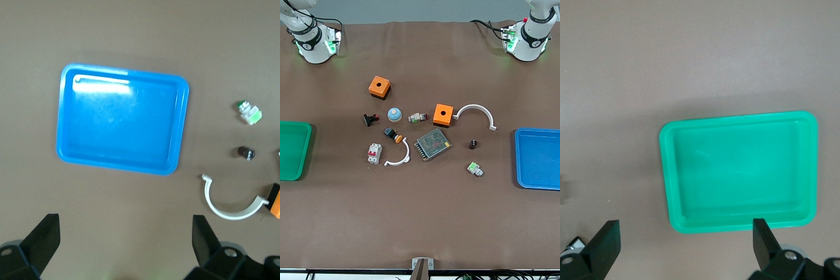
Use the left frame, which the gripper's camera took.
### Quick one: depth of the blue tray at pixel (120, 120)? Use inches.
24.5 in.

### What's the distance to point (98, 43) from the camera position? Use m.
0.596 m.

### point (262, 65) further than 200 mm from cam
Yep.

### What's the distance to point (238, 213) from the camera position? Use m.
0.647 m.

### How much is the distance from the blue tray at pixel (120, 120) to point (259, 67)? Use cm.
39.3 cm.

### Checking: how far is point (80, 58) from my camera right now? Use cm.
60.3 cm.

